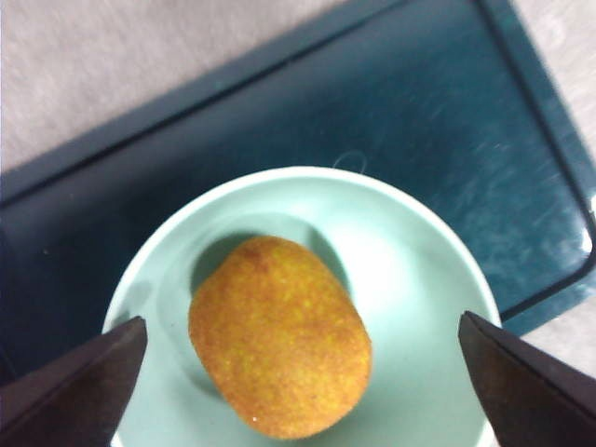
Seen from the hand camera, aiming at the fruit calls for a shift down.
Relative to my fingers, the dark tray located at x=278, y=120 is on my left.
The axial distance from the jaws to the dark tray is 9 centimetres.
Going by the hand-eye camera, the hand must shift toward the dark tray up.
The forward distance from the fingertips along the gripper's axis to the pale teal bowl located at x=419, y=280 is 4 centimetres.
